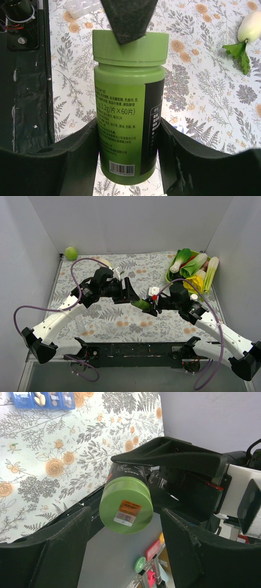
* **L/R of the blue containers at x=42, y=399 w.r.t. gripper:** left
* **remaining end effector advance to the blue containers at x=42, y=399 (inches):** 9.6
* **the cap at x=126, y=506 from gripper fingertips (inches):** 0.3
